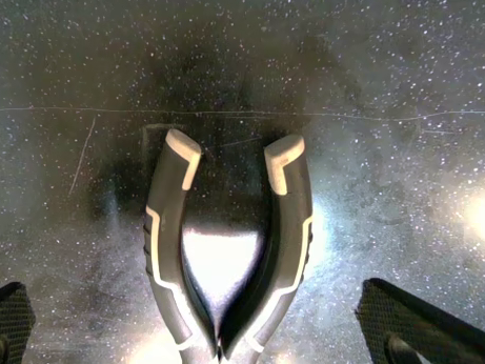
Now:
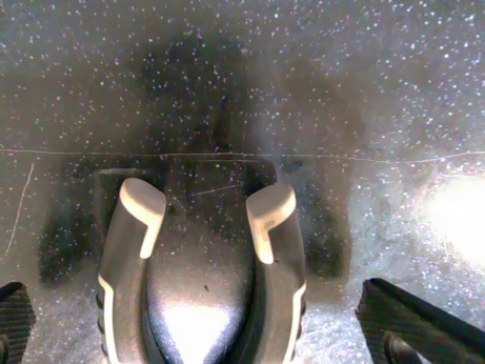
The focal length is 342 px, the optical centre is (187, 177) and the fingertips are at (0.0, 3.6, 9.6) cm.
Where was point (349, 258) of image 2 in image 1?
[349, 202]
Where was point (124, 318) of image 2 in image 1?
[167, 240]
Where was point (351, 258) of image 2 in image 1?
[351, 202]
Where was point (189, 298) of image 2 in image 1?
[216, 234]
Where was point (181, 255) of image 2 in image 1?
[210, 197]
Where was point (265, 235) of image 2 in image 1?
[280, 170]
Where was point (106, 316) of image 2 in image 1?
[153, 239]
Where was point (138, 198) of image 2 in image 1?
[181, 140]
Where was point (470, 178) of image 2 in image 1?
[448, 133]
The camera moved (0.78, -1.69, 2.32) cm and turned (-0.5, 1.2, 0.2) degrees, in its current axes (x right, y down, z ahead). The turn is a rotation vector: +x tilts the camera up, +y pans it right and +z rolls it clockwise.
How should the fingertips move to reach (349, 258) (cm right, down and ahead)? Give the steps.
Match in image 1: (349, 202)
Lens distortion: small
Without the rotation = (349, 202) rotated by (0.5, -1.2, -0.2) degrees = (340, 198)
Parallax in y = 198 − 258 = -60 px
Pixels from centre = 198 − 177 = 21 px
Depth = (focal length × move down − pixels from centre × move ahead) ÷ parallax = (342 × (-1.69) − 21 × 2.32) ÷ (-60) = (-577.98 − 48.72) ÷ (-60) = -626.7 ÷ (-60) = 10.4 cm
Right of the camera = (x − centre x) × depth ÷ focal length = (349 − 187) × 10.4 ÷ 342 = 4.9 cm
Down from the camera = (y − centre y) × depth ÷ focal length = (258 − 177) × 10.4 ÷ 342 = 2.5 cm
From the fingertips = (right, down, depth) − fingertips = (4.9, 2.5, 10.4) − (0.0, 3.6, 9.6) = (4.9, -1.1, 0.8) cm
Between the fingers? maybe
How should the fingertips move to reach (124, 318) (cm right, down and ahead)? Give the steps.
Match in image 1: (167, 240)
Lens distortion: small
Without the rotation = (167, 240) rotated by (0.5, -1.2, -0.2) degrees = (160, 237)
Parallax in y = 237 − 318 = -81 px
Pixels from centre = 237 − 177 = 60 px
Depth = (focal length × move down − pixels from centre × move ahead) ÷ parallax = (342 × (-1.69) − 60 × 2.32) ÷ (-81) = (-577.98 − 139.2) ÷ (-81) = -717.18 ÷ (-81) = 8.9 cm
Right of the camera = (x − centre x) × depth ÷ focal length = (124 − 187) × 8.9 ÷ 342 = -1.6 cm
Down from the camera = (y − centre y) × depth ÷ focal length = (318 − 177) × 8.9 ÷ 342 = 3.7 cm
From the fingertips = (right, down, depth) − fingertips = (-1.6, 3.7, 8.9) − (0.0, 3.6, 9.6) = (-1.6, 0.1, -0.7) cm
Between the fingers? yes
